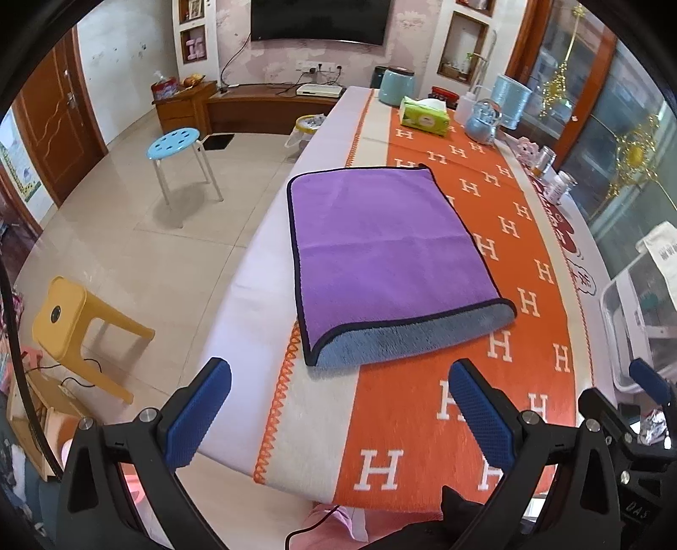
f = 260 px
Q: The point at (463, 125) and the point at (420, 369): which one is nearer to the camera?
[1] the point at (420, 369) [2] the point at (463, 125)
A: 1
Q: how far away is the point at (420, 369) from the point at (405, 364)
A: 0.020 m
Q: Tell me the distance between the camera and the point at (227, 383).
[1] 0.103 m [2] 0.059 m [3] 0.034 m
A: 1
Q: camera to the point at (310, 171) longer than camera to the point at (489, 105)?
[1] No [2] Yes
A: 1
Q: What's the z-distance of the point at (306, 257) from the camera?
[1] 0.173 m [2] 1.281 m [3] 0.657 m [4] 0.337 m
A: 4
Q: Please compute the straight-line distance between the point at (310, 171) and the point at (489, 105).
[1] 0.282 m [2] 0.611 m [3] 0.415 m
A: 2
